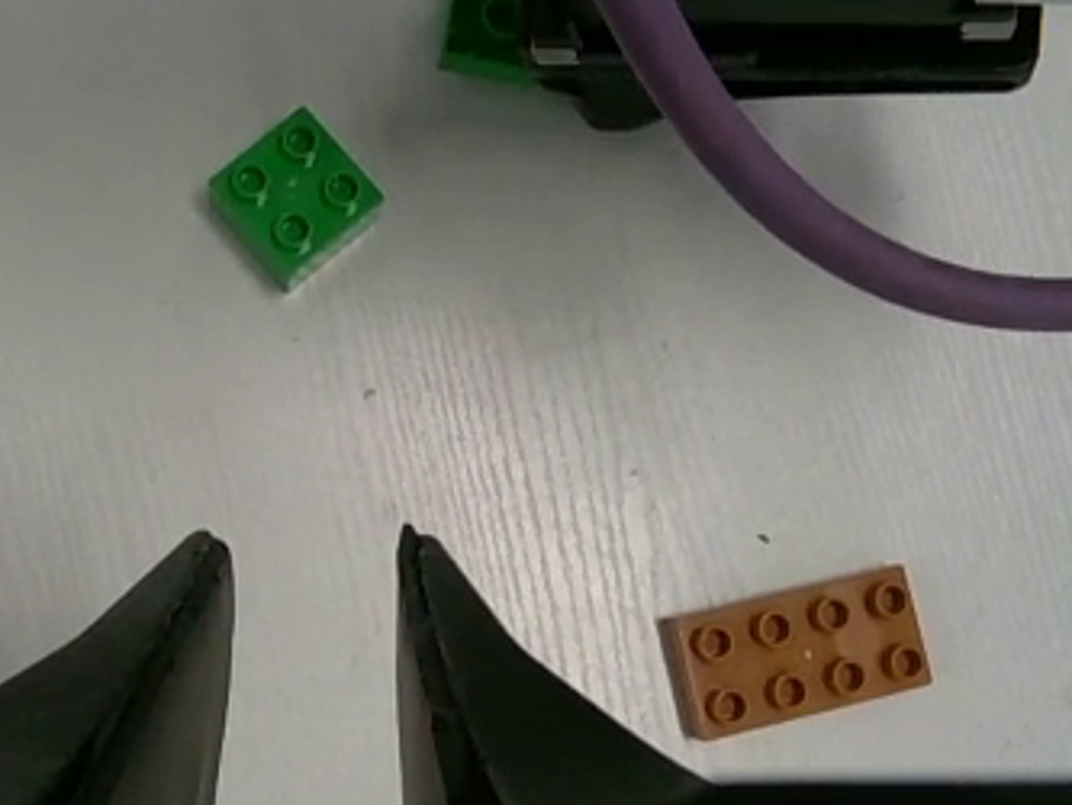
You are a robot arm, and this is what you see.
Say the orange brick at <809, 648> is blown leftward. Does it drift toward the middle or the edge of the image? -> the middle
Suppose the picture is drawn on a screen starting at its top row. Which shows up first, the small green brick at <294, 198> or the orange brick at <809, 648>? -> the small green brick
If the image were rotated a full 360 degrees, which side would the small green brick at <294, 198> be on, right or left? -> left
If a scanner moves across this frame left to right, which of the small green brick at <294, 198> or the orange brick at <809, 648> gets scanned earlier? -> the small green brick
